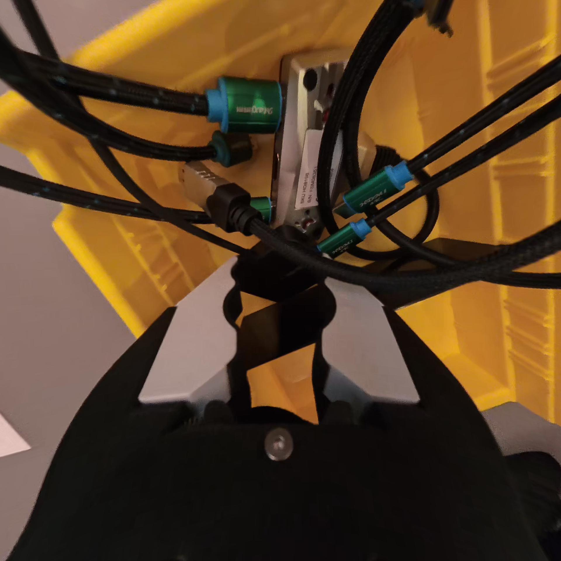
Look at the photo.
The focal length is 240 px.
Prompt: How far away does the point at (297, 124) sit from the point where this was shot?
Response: 112 mm

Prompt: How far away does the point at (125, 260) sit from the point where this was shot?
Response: 108 mm

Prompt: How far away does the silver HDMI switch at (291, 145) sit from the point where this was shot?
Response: 118 mm

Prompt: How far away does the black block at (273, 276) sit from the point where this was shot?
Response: 144 mm

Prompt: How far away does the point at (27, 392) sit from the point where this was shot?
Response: 247 mm

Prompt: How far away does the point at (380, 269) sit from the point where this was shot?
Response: 187 mm

